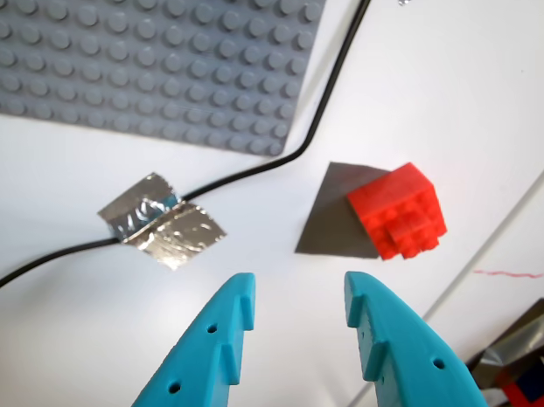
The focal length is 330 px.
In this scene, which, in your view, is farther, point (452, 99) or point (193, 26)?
point (452, 99)

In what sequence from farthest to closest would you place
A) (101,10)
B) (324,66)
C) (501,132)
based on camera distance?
(501,132) > (324,66) > (101,10)

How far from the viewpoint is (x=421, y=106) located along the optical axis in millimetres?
137

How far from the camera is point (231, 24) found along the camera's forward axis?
0.341 feet

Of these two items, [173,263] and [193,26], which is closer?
[193,26]

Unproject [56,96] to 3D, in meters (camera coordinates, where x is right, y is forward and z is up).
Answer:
(-0.071, 0.109, 0.035)

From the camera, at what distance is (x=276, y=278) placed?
0.627 ft

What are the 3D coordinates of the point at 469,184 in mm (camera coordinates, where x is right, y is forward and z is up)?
(95, 164, 9)

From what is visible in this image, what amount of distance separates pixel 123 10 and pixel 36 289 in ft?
0.47

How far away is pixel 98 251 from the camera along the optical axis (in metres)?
0.16

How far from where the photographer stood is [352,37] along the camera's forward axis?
11.2cm

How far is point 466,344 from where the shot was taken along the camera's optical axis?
25.9cm

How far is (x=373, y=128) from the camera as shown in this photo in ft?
0.46

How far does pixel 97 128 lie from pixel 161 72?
3.3cm

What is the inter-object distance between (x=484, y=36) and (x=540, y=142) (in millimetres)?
65

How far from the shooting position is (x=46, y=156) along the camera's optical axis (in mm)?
124

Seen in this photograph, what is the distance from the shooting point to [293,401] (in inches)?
11.36

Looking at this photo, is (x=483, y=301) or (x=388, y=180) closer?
(x=388, y=180)

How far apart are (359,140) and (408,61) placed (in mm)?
32

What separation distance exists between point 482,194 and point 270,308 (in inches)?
5.22

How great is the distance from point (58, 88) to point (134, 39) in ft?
0.10

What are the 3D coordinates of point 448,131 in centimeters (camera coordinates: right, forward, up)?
(7.5, 14.6, 3.0)

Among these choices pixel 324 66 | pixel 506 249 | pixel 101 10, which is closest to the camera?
pixel 101 10
